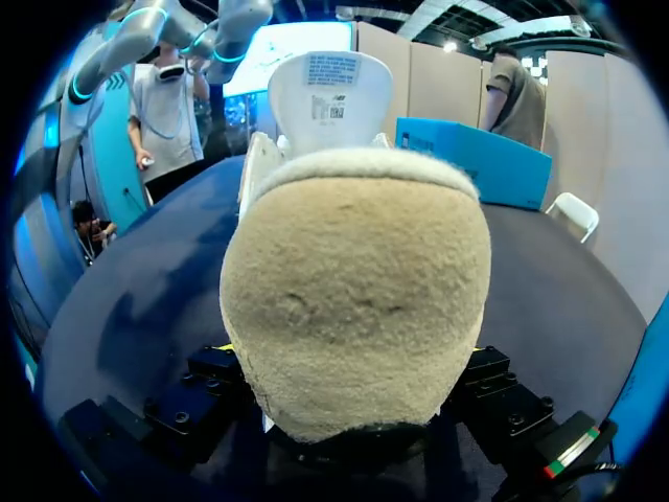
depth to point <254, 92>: 130 cm
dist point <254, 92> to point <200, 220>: 172 cm
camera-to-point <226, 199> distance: 35 cm
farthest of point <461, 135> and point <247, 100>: Point <247, 100>
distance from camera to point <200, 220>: 28 cm
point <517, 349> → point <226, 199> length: 46 cm
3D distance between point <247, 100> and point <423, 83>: 171 cm
